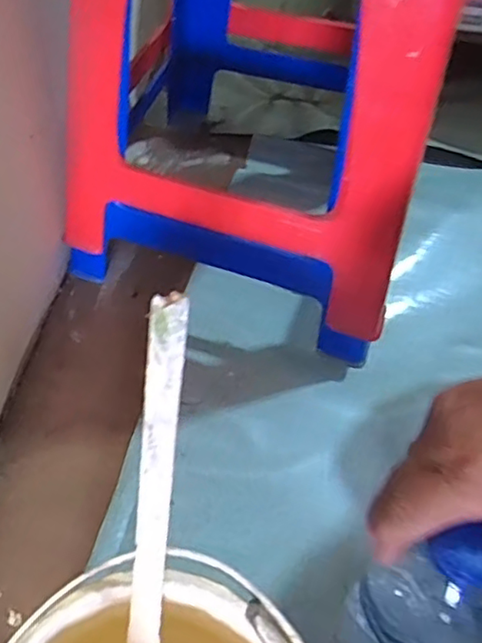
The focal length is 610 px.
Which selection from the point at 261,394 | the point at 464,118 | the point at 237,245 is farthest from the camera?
the point at 464,118

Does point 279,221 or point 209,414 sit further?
point 209,414

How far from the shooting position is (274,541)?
0.548 meters

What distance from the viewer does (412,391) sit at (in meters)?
0.630

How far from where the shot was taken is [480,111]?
3.132ft

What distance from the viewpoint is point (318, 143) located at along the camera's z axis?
82.4 cm

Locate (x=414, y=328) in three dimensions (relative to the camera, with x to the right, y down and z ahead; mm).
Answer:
(173, 1, 674)

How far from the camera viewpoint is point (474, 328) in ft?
2.250

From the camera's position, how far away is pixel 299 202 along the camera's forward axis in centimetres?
76.3

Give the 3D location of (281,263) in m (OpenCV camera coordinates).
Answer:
(0.032, -0.057, 0.561)

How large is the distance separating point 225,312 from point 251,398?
3.98 inches

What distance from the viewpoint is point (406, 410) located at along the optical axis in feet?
2.033

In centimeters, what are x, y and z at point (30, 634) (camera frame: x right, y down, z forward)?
(-11.0, 15.7, 31.3)

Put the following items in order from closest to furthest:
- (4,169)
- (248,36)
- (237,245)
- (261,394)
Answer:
(4,169) < (237,245) < (261,394) < (248,36)

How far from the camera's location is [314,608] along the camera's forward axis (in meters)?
0.520

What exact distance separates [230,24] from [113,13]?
34.0cm

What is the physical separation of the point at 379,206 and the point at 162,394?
1.048ft

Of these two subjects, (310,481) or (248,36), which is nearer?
(310,481)

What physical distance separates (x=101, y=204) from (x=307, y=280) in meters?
0.211

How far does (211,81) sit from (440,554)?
2.239ft

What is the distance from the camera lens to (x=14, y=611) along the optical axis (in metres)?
0.487

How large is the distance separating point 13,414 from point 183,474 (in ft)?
0.575

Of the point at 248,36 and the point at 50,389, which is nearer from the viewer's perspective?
the point at 50,389
